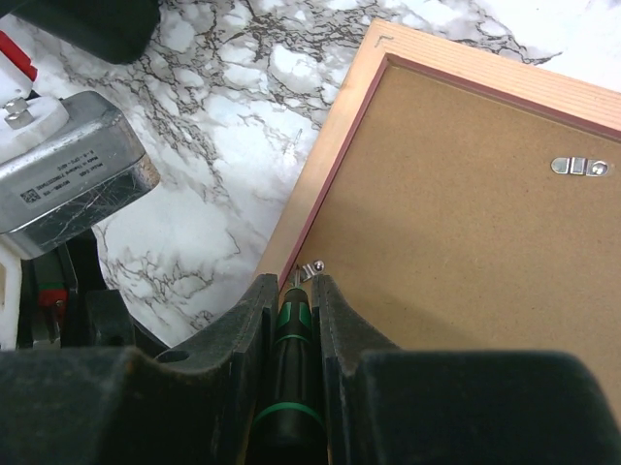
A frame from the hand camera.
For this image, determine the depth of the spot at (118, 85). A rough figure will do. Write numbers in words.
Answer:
Twenty-seven centimetres.
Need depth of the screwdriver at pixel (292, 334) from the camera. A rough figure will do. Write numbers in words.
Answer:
Eleven centimetres.
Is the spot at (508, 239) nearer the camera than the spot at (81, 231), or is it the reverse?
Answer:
The spot at (81, 231).
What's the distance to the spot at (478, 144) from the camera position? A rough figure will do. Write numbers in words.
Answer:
Nineteen centimetres.
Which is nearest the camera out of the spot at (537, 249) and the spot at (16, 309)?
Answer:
The spot at (16, 309).
